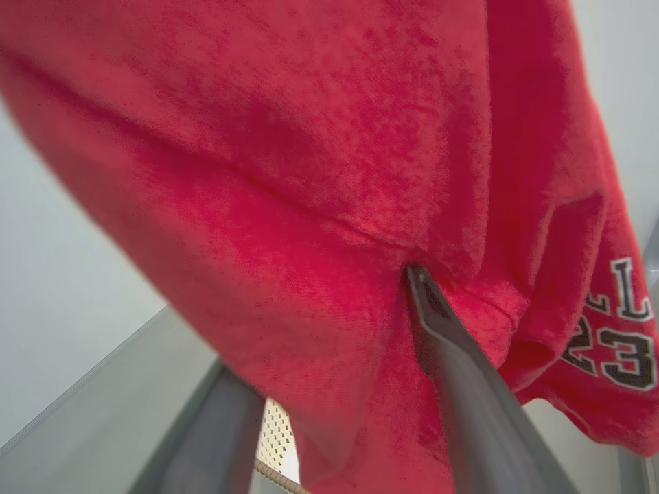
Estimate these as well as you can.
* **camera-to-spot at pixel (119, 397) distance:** 668 mm
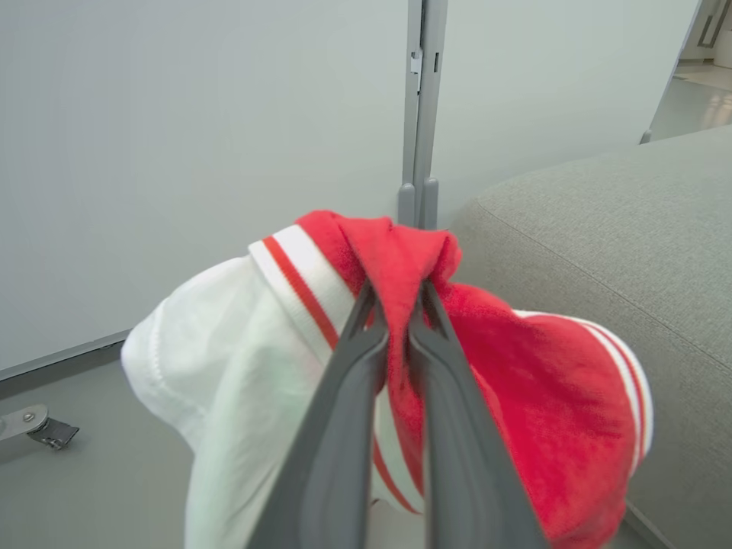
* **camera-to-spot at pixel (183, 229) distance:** 649 mm
